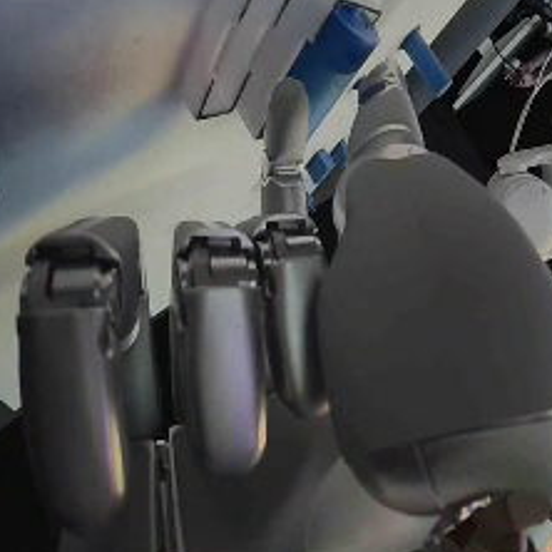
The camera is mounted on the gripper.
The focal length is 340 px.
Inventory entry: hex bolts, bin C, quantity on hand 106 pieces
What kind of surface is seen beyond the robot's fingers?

Beyond the fingers is a smooth, pale surface that looks like a tabletop.

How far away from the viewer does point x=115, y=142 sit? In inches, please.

4.6 in

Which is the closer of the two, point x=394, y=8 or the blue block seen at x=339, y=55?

the blue block seen at x=339, y=55

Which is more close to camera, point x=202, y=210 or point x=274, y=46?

point x=274, y=46

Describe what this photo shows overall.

A grey robotic hand with jointed fingers fills much of the view. Beyond it is a pale surface with several blue objects, including a rounded one, next to some white or grey items. The right side is darker, with a white object and a thin pale cable.

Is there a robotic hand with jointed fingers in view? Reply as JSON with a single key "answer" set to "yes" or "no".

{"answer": "yes"}

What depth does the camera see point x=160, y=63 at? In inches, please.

3.9 in

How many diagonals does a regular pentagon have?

A regular pentagon has five diagonals.

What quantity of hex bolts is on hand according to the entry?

106 pieces

